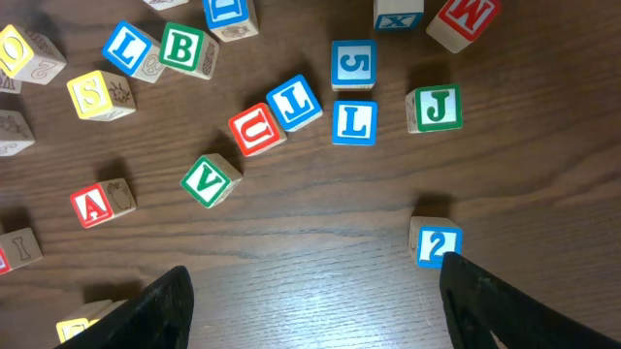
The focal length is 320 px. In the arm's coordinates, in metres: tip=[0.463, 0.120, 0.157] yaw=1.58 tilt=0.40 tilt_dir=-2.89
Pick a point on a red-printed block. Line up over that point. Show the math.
Red-printed block: at (259, 135)
Where the gripper would land: (328, 207)
Error right in the picture: about -0.048 m
Error up in the picture: about 0.056 m
Picture right, in the arm's axes = (cos(yaw), sin(yaw)) = (cos(1.58), sin(1.58)) = (-0.009, 1.000)
Picture up, in the arm's axes = (-sin(yaw), cos(yaw)) = (-1.000, -0.009)
Move = error right * picture right + error up * picture up = -0.048 * (-0.009, 1.000) + 0.056 * (-1.000, -0.009) = (-0.056, -0.049) m
Target = tip + move = (0.463, 0.120) + (-0.056, -0.049) = (0.407, 0.071) m
Length of the move = sqrt((-0.056)^2 + (-0.049)^2) = 0.074 m
Lined up before moving (within 0.02 m)? 0.074 >= 0.02, so no
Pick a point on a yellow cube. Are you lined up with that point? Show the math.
Yellow cube: at (100, 92)
Where the gripper would land: (328, 207)
Error right in the picture: about -0.170 m
Error up in the picture: about 0.089 m
Picture right, in the arm's axes = (cos(yaw), sin(yaw)) = (cos(1.58), sin(1.58)) = (-0.009, 1.000)
Picture up, in the arm's axes = (-sin(yaw), cos(yaw)) = (-1.000, -0.009)
Move = error right * picture right + error up * picture up = -0.170 * (-0.009, 1.000) + 0.089 * (-1.000, -0.009) = (-0.087, -0.171) m
Target = tip + move = (0.463, 0.120) + (-0.087, -0.171) = (0.376, -0.051) m
Length of the move = sqrt((-0.087)^2 + (-0.171)^2) = 0.192 m
Lined up (within 0.02 m)? 0.192 >= 0.02, so no
